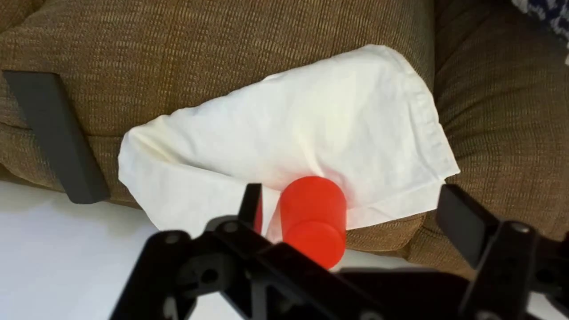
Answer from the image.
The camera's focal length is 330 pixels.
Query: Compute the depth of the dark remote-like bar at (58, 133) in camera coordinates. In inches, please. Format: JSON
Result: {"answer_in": 13.6}
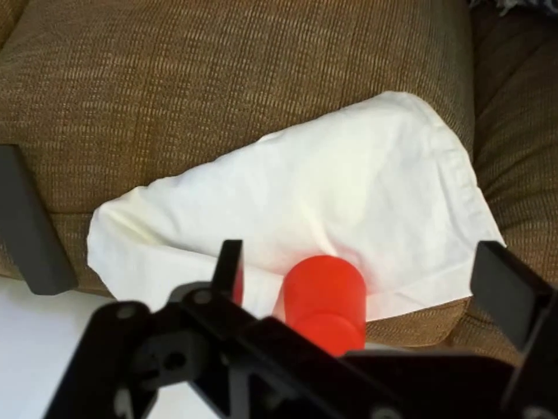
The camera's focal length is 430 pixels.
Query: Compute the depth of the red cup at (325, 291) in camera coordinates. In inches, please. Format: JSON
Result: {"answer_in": 13.5}
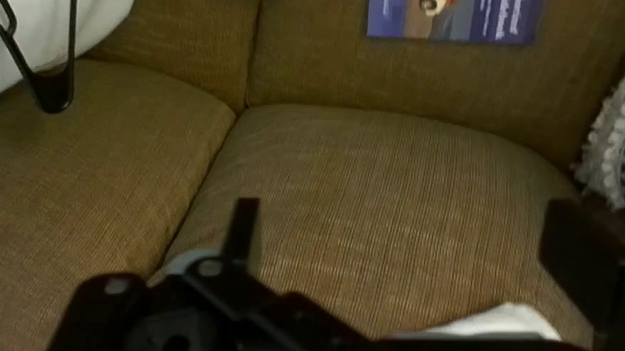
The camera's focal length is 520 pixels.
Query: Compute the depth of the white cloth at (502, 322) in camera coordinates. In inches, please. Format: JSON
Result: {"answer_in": 20.9}
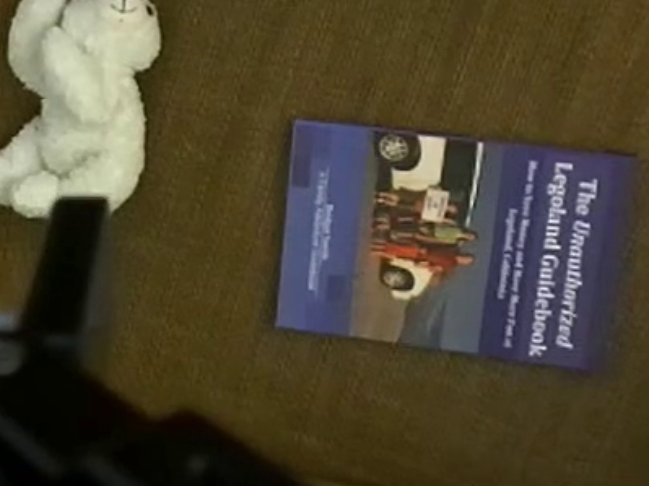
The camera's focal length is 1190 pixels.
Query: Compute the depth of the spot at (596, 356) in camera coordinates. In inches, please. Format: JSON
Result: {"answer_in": 34.0}
